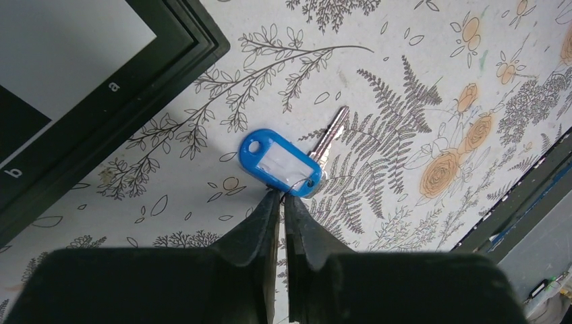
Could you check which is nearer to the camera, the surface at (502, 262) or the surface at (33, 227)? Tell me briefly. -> The surface at (33, 227), by the look of it.
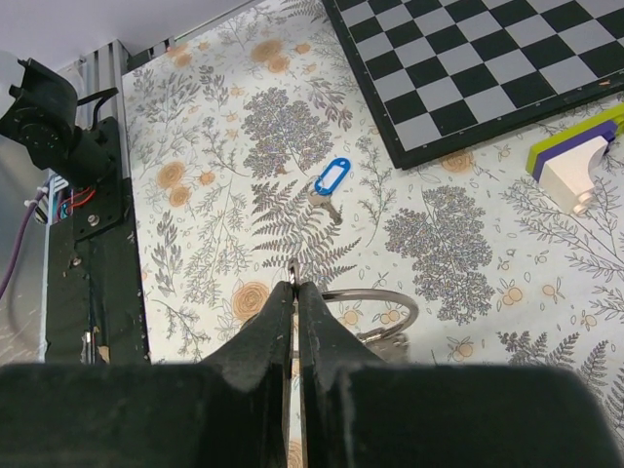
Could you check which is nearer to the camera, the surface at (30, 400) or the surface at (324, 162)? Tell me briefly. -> The surface at (30, 400), by the look of it.
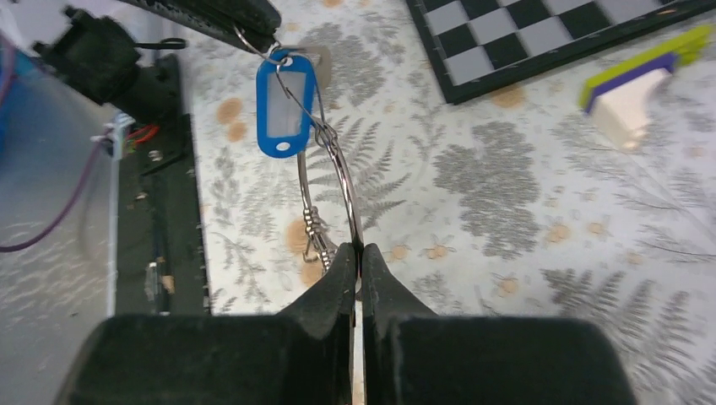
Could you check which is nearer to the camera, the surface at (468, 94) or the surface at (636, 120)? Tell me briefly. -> The surface at (636, 120), by the look of it.
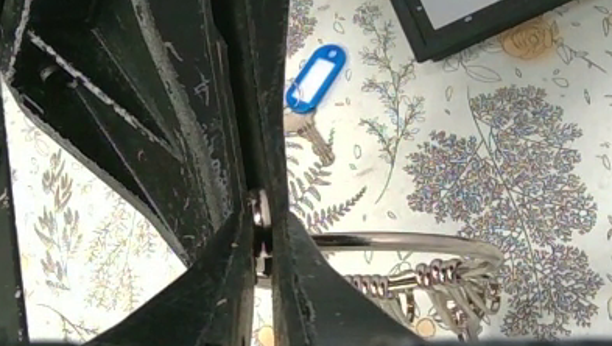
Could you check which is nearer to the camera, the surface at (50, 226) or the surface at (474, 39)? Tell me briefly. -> The surface at (474, 39), by the look of it.
